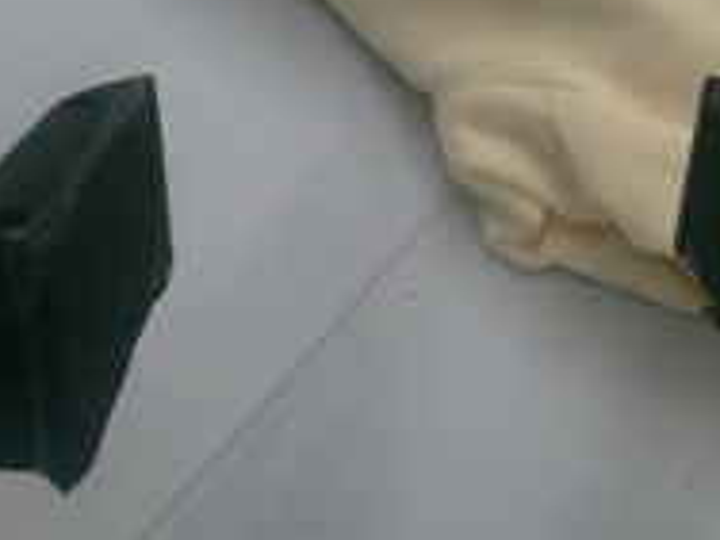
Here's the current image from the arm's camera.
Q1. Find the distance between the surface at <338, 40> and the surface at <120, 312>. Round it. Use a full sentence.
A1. The actual distance between the surface at <338, 40> and the surface at <120, 312> is close to 14 cm.

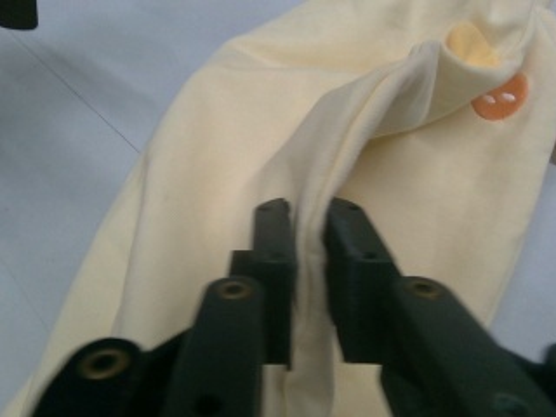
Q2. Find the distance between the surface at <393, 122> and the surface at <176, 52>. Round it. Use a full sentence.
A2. The actual distance between the surface at <393, 122> and the surface at <176, 52> is close to 17 cm.

